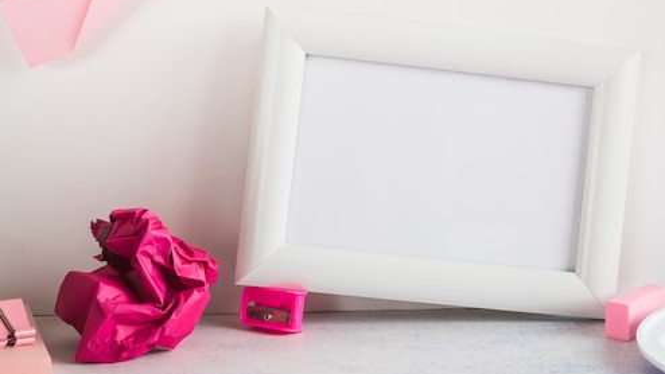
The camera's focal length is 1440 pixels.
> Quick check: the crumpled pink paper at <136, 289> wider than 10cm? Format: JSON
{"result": false}
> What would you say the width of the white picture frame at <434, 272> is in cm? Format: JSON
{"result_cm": 17.5}
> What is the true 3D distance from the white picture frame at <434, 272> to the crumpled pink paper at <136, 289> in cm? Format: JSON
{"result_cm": 13.9}
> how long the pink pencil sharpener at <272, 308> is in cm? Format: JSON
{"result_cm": 2.9}
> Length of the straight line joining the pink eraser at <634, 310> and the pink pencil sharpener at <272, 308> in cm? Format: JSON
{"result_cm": 16.9}
